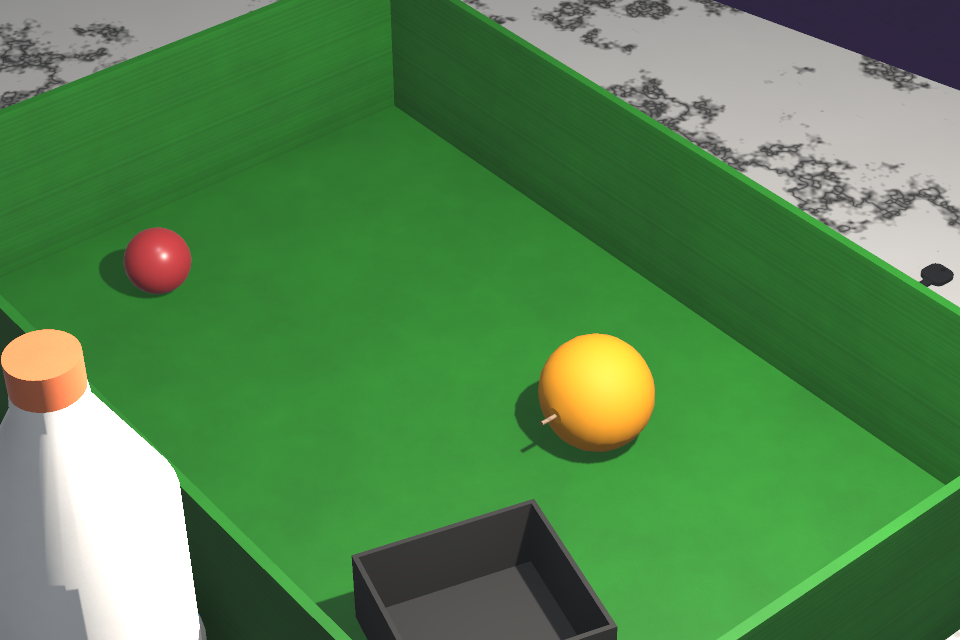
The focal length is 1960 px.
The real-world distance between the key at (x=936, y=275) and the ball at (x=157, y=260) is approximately 0.50m.
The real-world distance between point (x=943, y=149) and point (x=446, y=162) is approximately 0.35m.
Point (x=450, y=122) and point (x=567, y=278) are 0.18m apart.
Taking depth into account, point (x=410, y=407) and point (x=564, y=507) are 0.12m apart.
